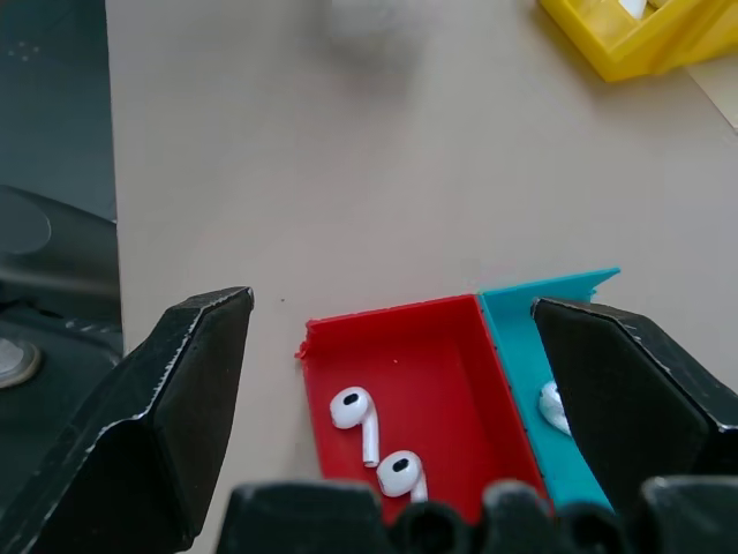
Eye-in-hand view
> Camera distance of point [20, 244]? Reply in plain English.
Close to 12.9 inches.
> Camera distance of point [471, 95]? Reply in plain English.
Close to 11.6 inches.
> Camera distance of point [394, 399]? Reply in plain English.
Close to 7.6 inches.
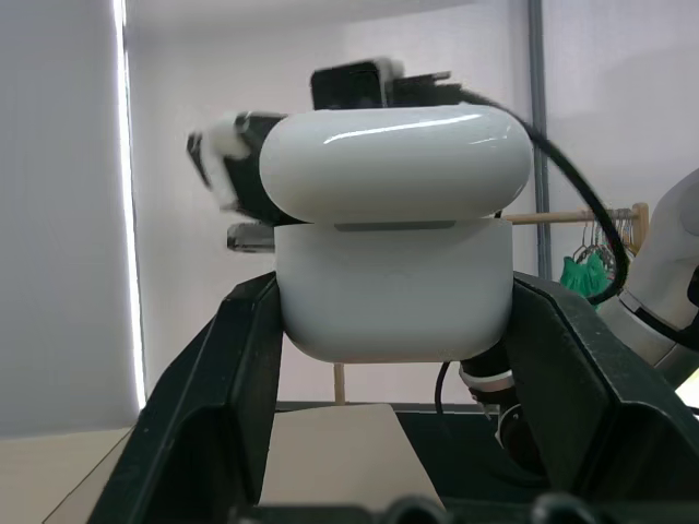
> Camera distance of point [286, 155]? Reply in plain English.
Close to 2.9 inches.
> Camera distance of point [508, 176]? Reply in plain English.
Close to 2.9 inches.
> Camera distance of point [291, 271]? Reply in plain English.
Close to 3.5 inches.
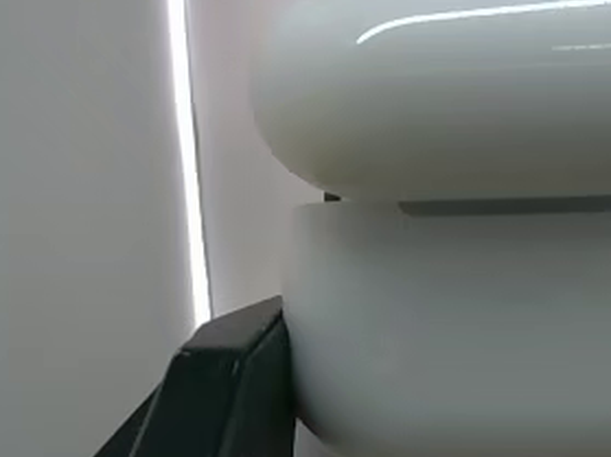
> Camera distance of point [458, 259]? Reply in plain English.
Close to 3.4 inches.
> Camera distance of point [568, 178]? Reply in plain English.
Close to 3.0 inches.
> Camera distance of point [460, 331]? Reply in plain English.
Close to 3.4 inches.
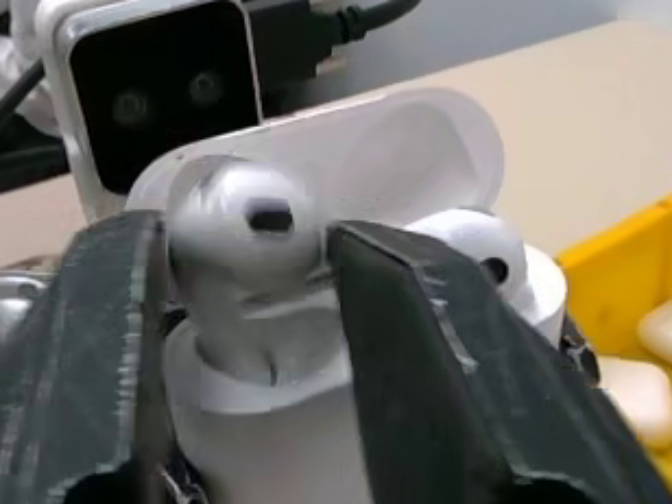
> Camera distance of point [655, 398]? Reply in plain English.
Close to 16.5 inches.
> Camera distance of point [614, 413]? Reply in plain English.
Close to 2.8 inches.
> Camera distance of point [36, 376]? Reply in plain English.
Close to 2.5 inches.
